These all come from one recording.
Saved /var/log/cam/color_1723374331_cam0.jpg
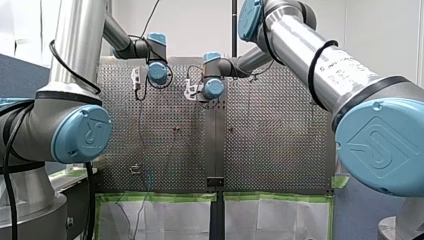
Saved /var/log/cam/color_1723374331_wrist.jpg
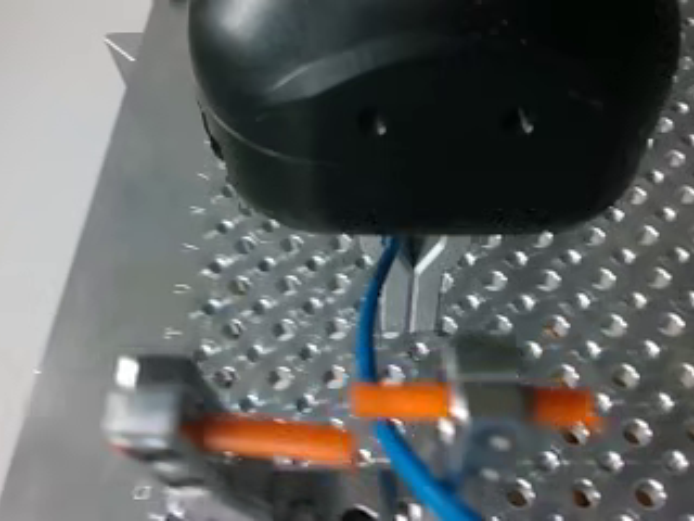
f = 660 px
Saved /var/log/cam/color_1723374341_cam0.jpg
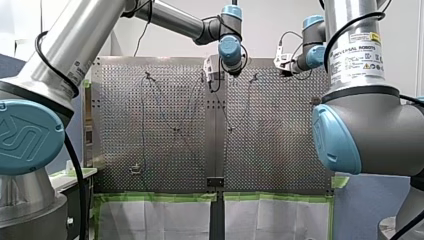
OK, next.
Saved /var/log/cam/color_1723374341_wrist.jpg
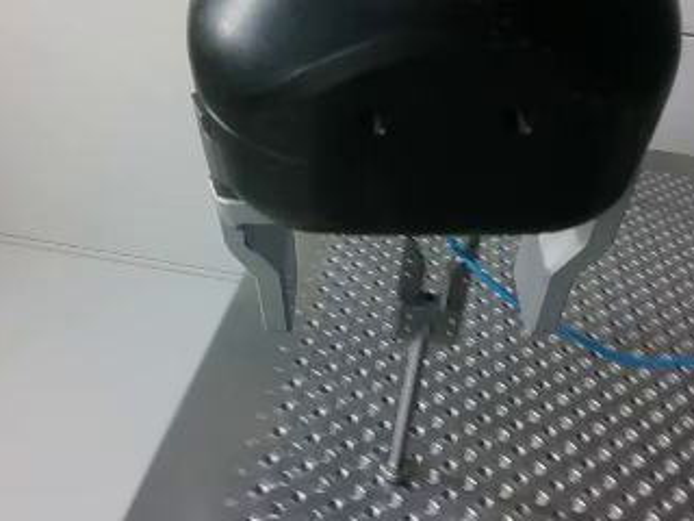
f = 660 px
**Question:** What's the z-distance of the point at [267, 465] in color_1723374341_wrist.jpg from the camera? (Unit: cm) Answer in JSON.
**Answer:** {"result_cm": 36.5}

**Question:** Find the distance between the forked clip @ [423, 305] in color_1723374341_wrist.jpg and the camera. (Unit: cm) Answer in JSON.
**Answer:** {"result_cm": 29.2}

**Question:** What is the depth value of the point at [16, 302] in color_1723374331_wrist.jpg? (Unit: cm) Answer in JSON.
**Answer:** {"result_cm": 27.3}

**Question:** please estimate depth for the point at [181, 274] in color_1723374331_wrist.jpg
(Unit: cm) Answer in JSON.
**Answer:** {"result_cm": 26.9}

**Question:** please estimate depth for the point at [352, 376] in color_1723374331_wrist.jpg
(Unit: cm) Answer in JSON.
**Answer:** {"result_cm": 23.5}

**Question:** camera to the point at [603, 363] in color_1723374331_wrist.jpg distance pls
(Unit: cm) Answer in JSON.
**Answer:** {"result_cm": 22.9}

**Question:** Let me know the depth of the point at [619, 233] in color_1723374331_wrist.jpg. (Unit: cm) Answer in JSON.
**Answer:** {"result_cm": 25.9}

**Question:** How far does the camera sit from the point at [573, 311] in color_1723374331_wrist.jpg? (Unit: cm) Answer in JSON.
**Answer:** {"result_cm": 24.1}

